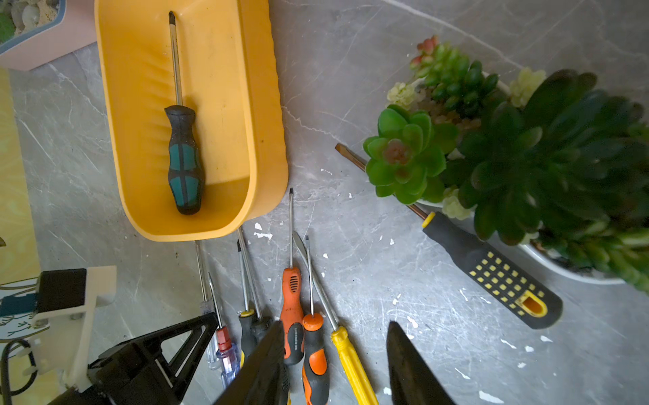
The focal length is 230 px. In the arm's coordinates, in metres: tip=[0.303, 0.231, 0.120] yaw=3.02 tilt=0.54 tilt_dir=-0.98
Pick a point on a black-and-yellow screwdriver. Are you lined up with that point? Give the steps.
Black-and-yellow screwdriver: pixel (491, 273)
Spot straight below the gripper: (375, 254)
Gap right in the image: about 0.080 m
Gap up in the image: about 0.003 m
Image right, in the arm's axes = (cos(yaw), sin(yaw)) = (cos(3.02), sin(3.02)) = (-0.993, 0.121)
Image up, in the arm's axes = (-sin(yaw), cos(yaw)) = (-0.121, -0.993)
Move = gap right * image right + gap up * image up = 0.080 * (-0.993, 0.121) + 0.003 * (-0.121, -0.993) = (-0.080, 0.007) m
Target = tip + move = (0.303, 0.231) + (-0.080, 0.007) = (0.223, 0.238) m
Length of the move = sqrt((-0.080)^2 + 0.007^2) = 0.080 m
Lined up (within 0.02 m)? 0.080 >= 0.02, so no
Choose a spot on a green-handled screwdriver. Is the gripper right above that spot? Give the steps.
Green-handled screwdriver: pixel (184, 158)
Spot straight below the gripper: (375, 254)
Gap right in the image: about -0.201 m
Gap up in the image: about 0.084 m
Image right, in the arm's axes = (cos(yaw), sin(yaw)) = (cos(3.02), sin(3.02)) = (-0.993, 0.121)
Image up, in the arm's axes = (-sin(yaw), cos(yaw)) = (-0.121, -0.993)
Move = gap right * image right + gap up * image up = -0.201 * (-0.993, 0.121) + 0.084 * (-0.121, -0.993) = (0.189, -0.108) m
Target = tip + move = (0.303, 0.231) + (0.189, -0.108) = (0.492, 0.123) m
Length of the move = sqrt(0.189^2 + (-0.108)^2) = 0.218 m
Lined up (within 0.02 m)? 0.218 >= 0.02, so no
